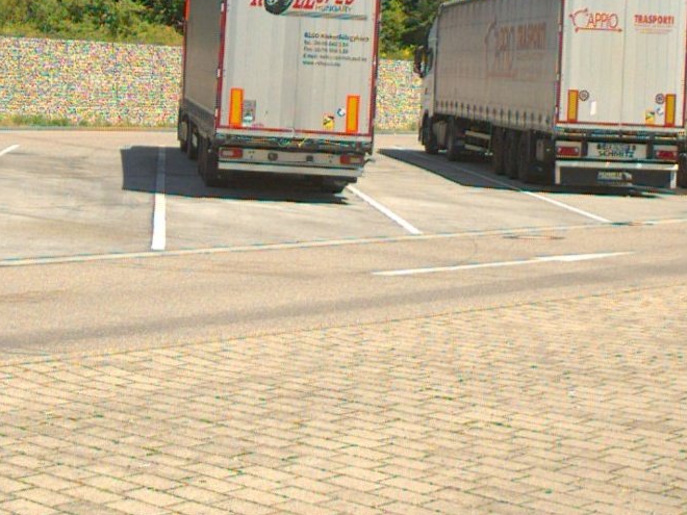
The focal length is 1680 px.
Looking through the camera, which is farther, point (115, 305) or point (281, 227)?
point (281, 227)

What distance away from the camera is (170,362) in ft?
30.4

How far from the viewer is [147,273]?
1585cm

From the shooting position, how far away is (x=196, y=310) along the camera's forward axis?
500 inches

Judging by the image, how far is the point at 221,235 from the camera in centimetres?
2087

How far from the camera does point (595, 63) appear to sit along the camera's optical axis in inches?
1278

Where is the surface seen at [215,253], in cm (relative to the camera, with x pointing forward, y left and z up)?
(1855, 141, 4)

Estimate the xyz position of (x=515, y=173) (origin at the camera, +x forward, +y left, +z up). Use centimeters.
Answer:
(3634, -366, 174)

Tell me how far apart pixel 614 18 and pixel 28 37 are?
82.9ft

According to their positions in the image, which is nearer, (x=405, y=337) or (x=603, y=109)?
(x=405, y=337)

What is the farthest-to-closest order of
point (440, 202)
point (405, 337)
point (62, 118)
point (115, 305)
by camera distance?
point (62, 118), point (440, 202), point (115, 305), point (405, 337)

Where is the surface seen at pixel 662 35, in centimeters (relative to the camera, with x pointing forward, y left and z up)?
(3256, -608, 405)

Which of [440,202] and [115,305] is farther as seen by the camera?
[440,202]

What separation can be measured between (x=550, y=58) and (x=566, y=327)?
2191 cm

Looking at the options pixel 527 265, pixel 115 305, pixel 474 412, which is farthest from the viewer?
pixel 527 265

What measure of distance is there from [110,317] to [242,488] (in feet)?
19.4

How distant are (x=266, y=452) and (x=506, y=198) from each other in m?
23.2

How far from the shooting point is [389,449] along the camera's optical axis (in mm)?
7291

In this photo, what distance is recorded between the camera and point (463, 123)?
141 ft

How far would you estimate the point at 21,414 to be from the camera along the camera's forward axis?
24.9 ft

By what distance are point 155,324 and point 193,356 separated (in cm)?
261

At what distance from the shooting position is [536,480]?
691 cm

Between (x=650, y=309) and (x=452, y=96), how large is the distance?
31.0m
